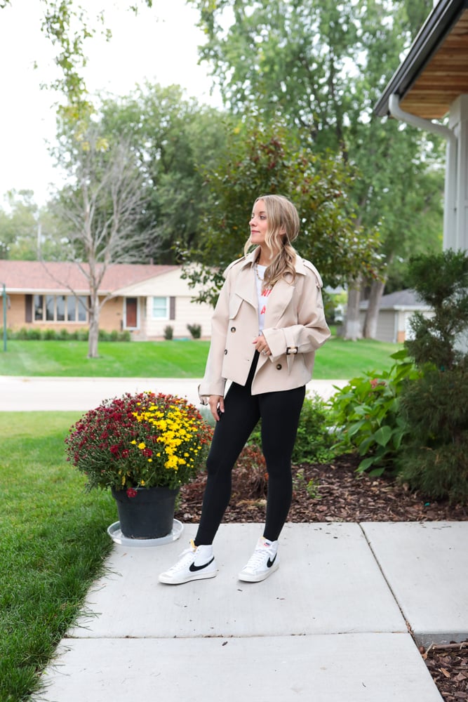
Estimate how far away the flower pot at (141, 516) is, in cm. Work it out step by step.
Edges: (111, 491), (178, 491)
Actual size ≈ 36.6 cm
Size in pixels = 178 − 111 = 67 px
Focal length ≈ 670 px
Depth = focal length × actual size / size in pixels = 670 × 36.6 / 67 = 366.0 cm
